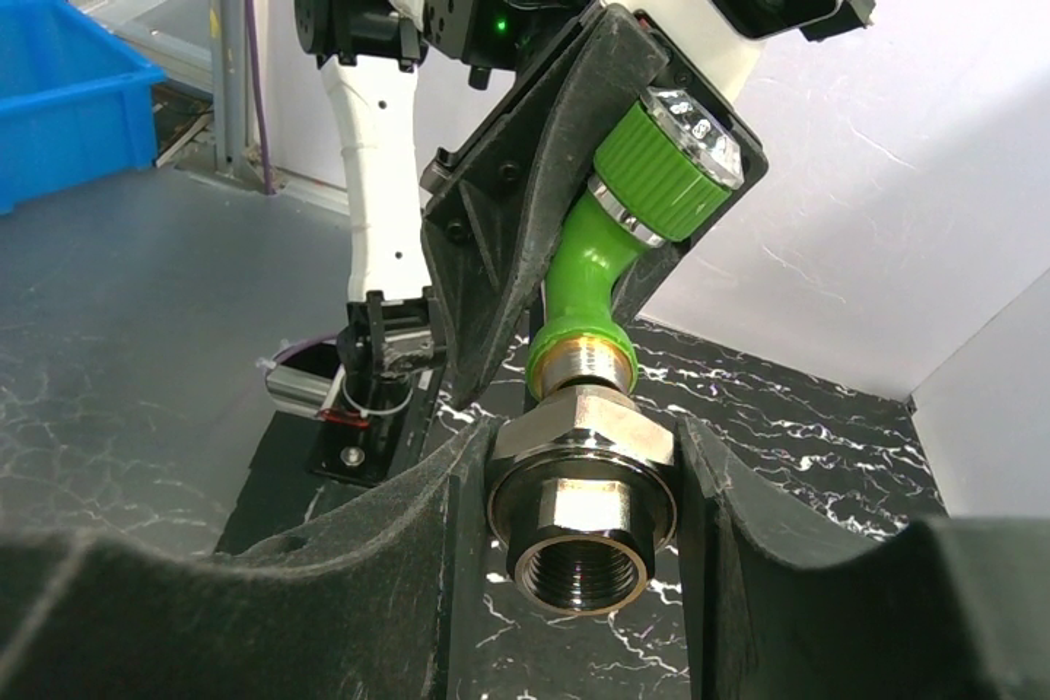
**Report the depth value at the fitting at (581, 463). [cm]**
About 11.7 cm.

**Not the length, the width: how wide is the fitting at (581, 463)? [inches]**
Close to 1.4 in.

